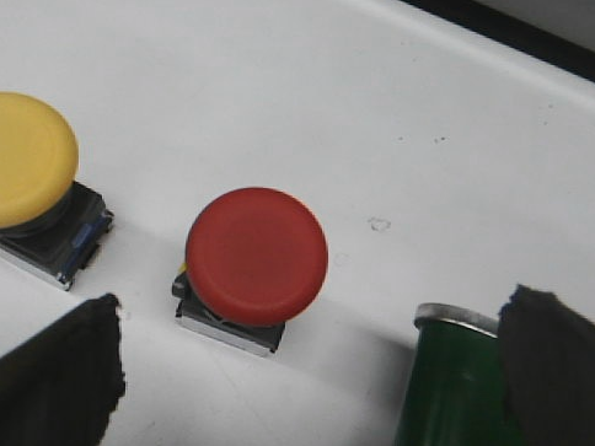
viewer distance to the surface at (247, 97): 26 centimetres.
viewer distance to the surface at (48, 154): 16 centimetres.
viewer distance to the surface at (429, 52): 29 centimetres.
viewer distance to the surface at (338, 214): 25 centimetres.
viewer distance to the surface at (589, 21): 28 centimetres.
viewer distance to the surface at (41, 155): 16 centimetres.
